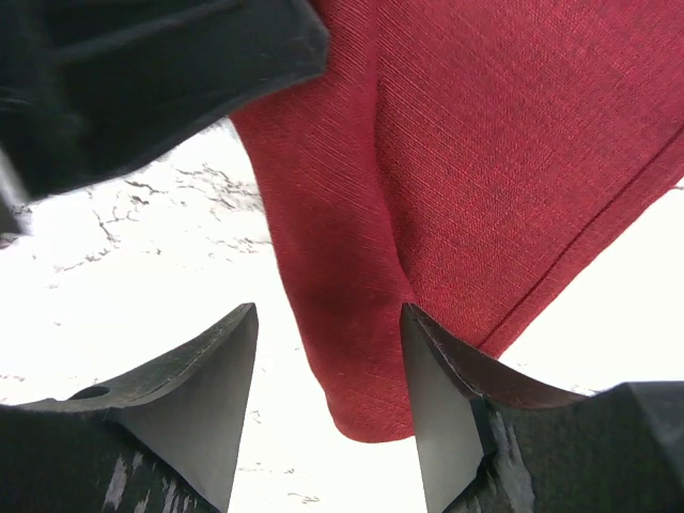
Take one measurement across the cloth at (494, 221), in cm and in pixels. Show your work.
Actual size ≈ 15.3 cm
Edges: (268, 221), (633, 221)
Size in the image = 633 − 268 = 365 px
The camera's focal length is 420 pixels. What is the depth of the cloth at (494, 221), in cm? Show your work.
Depth = focal length × actual size / size in the image = 420 × 15.3 / 365 = 17.6 cm
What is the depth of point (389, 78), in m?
0.150
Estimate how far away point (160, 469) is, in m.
0.072
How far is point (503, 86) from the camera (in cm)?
15.2
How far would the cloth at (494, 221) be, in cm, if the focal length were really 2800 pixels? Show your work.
Depth = focal length × actual size / size in the image = 2800 × 15.3 / 365 = 117.4 cm
